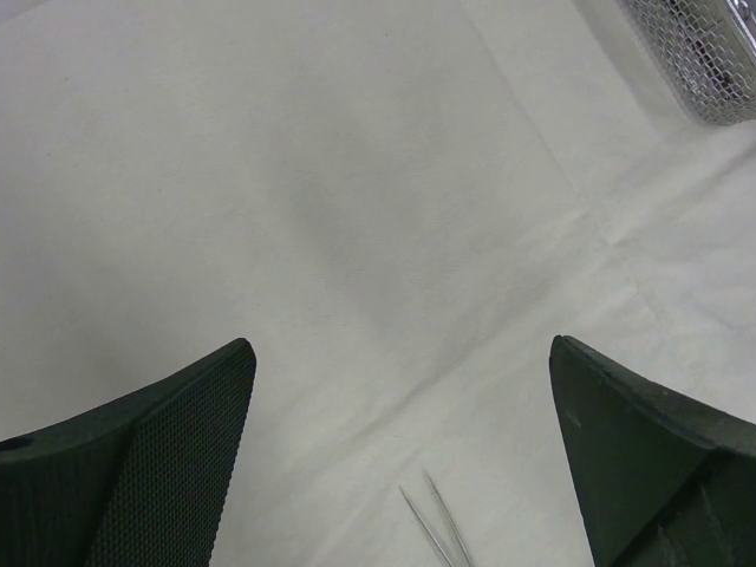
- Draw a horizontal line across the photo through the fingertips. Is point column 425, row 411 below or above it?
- below
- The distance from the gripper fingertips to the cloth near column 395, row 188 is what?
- 181 mm
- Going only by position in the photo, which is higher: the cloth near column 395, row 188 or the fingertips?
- the cloth near column 395, row 188
